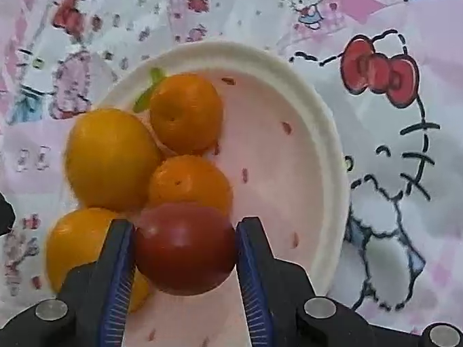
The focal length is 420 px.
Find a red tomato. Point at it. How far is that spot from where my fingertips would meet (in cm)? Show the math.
Where the fingertips would meet: pixel (189, 241), depth ≈ 12.9 cm
Red tomato: pixel (185, 244), depth ≈ 11.1 cm
Ahead = object depth − fingertip depth = 11.1 − 12.9 = -1.8 cm
Right of the fingertips ≈ -0.1 cm
Down from the fingertips ≈ -0.4 cm
Straight-line distance = √(ahead² + right² + down²) = √((-1.8)² + (-0.1)² + (-0.4)²) = 1.8 cm
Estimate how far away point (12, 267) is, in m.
0.293
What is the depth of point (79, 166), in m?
0.235
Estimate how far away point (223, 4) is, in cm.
26.7
